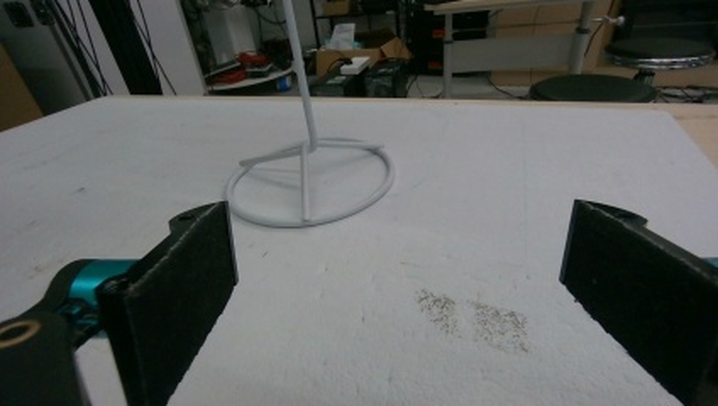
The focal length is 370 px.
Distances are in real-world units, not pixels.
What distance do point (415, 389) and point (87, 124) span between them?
1.933 ft

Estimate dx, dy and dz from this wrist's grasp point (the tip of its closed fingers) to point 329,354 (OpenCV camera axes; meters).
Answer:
(-0.023, 0.066, 0.063)

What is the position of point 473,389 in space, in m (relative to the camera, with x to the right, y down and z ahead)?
(0.048, 0.079, 0.154)

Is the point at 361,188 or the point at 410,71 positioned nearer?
the point at 361,188

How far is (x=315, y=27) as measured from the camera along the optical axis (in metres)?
2.960

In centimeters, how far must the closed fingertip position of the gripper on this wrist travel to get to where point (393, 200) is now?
17.2

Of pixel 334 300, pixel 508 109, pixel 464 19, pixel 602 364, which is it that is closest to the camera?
pixel 602 364

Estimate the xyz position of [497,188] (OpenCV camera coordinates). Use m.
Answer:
(0.106, -0.010, 0.281)

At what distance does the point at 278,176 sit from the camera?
1.099 ft

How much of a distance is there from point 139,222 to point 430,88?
8.078 feet

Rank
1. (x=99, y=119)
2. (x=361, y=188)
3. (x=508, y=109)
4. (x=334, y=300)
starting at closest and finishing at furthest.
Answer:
(x=334, y=300) < (x=361, y=188) < (x=508, y=109) < (x=99, y=119)

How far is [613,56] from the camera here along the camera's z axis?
130.7 centimetres

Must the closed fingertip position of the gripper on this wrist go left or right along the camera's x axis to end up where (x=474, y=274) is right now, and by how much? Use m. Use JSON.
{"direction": "right", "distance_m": 0.057}

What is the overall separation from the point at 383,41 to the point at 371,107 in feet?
8.116

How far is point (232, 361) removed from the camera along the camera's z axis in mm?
178

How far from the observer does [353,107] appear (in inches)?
18.29

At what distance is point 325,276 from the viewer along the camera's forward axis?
22.1cm

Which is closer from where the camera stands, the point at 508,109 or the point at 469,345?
the point at 469,345

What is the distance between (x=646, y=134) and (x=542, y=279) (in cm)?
22.5

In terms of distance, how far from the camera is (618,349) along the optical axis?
16.2 cm

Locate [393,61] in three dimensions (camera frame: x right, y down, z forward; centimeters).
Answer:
(18.2, -73.0, 190.6)

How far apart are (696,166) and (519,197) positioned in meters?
0.140

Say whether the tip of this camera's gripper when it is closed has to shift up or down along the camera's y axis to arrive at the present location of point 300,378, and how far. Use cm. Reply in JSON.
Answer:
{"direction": "down", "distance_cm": 7.3}

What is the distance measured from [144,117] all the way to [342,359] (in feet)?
1.616

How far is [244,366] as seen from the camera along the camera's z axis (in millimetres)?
175

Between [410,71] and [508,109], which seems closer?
[508,109]

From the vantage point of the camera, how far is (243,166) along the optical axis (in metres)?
0.349
